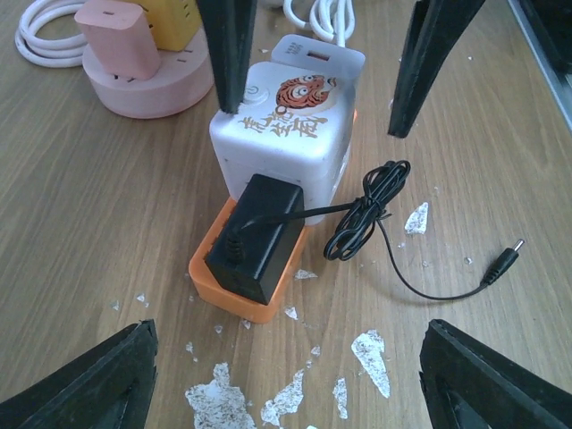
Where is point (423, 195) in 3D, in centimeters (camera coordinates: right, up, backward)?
(9.7, 1.6, -24.6)

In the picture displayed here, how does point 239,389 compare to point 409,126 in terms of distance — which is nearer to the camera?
point 409,126

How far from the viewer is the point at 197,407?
0.581 feet

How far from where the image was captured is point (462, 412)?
0.078 meters

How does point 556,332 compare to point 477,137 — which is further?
point 477,137

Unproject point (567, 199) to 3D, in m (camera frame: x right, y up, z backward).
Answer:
(0.201, 0.013, -0.246)

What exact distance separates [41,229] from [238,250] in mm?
167

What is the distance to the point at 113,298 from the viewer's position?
0.674ft

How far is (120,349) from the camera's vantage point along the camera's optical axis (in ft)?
0.247

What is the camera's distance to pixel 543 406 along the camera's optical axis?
0.052 meters

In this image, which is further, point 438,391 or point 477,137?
point 477,137

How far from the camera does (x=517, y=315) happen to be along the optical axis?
0.667ft

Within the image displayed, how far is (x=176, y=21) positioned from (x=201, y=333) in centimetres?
22.1

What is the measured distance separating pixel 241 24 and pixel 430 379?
5.72 inches

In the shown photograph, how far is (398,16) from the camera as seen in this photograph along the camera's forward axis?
1.186ft

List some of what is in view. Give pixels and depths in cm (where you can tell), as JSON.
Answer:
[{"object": "brown wooden table", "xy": [98, 232], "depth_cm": 22.7}, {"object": "bundled thin black cord", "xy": [366, 213]}, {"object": "black rectangular plastic plug", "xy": [259, 237], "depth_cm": 14.7}]

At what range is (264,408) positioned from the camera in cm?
17.7

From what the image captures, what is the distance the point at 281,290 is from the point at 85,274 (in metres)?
0.123
